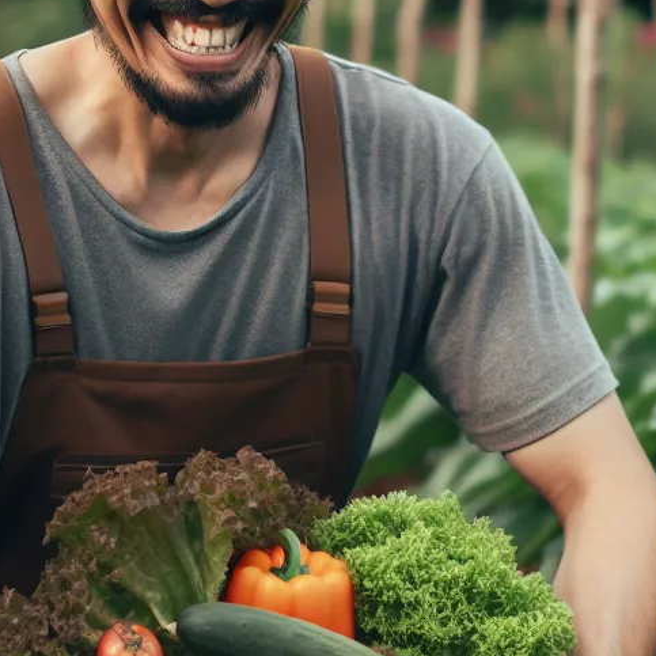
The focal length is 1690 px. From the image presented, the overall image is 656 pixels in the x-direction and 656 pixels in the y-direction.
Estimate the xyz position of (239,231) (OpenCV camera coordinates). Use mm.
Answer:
(-153, -167, 2925)

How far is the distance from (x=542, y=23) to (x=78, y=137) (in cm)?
1923

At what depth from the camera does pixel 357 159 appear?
9.98ft

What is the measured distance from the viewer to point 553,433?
115 inches

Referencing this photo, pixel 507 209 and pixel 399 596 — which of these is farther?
pixel 507 209

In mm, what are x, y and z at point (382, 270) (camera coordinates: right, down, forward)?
(96, -101, 2992)

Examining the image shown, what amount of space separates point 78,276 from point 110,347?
0.13 meters

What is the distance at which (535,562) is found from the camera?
12.8 ft

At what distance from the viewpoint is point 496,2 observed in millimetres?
23701

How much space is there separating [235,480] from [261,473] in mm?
71

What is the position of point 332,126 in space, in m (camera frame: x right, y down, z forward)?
(0.01, -0.36, 3.02)

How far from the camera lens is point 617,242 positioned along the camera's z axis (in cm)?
710

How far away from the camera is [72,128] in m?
2.90

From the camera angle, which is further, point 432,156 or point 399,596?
point 432,156

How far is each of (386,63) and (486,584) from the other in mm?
17105

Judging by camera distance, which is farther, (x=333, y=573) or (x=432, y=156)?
(x=432, y=156)

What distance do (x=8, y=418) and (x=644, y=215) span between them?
5717 mm

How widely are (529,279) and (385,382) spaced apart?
34 centimetres

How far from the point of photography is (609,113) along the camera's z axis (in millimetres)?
13359

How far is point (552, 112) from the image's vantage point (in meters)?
14.6

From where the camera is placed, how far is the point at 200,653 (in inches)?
92.2
